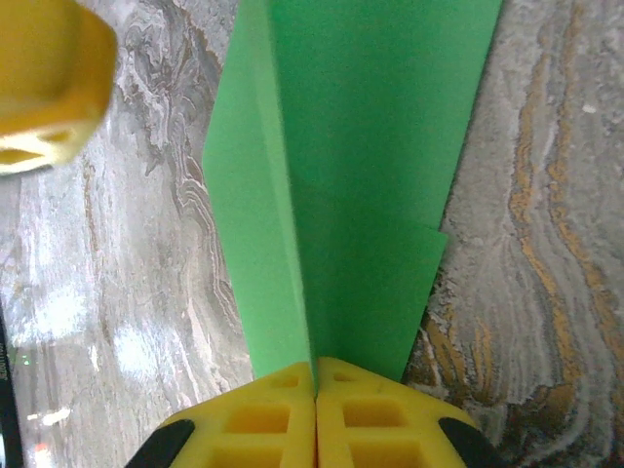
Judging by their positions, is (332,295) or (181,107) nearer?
(332,295)

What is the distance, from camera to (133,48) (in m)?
0.203

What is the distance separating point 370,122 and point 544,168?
0.040 m

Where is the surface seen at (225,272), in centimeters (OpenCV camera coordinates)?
(-3.0, 1.3, 13.2)

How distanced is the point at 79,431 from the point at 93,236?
11.0 centimetres

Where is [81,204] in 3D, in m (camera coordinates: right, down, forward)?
(-0.146, -0.019, 0.237)

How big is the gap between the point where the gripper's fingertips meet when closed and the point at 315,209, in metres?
0.043

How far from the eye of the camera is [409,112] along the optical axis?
0.286ft

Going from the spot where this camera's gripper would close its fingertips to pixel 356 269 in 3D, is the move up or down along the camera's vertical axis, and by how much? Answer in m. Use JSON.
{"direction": "up", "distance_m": 0.027}

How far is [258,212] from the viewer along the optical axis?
0.395 ft

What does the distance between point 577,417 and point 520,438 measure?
1.1 cm

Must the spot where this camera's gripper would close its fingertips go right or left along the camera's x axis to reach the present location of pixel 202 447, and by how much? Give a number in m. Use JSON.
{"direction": "left", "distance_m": 0.018}

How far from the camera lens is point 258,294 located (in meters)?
0.117

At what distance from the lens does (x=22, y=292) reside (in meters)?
0.320

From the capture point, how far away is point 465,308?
7.8 cm

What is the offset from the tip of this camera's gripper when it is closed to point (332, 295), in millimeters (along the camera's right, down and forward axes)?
(4, -20, 3)

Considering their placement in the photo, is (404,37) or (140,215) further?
(140,215)

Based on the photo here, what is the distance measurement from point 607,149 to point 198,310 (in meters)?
0.128

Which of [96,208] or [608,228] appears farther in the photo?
[96,208]

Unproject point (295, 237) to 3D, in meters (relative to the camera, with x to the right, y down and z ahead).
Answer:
(-0.005, 0.001, 0.104)

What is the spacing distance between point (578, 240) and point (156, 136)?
169 mm

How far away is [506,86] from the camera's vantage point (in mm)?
76

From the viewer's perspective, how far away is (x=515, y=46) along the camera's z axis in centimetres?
7.5

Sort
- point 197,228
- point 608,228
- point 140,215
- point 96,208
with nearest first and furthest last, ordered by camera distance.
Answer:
point 608,228 → point 197,228 → point 140,215 → point 96,208

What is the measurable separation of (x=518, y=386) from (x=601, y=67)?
0.059 metres

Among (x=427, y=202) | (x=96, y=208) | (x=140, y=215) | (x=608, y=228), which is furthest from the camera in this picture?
(x=96, y=208)

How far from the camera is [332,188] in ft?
0.326
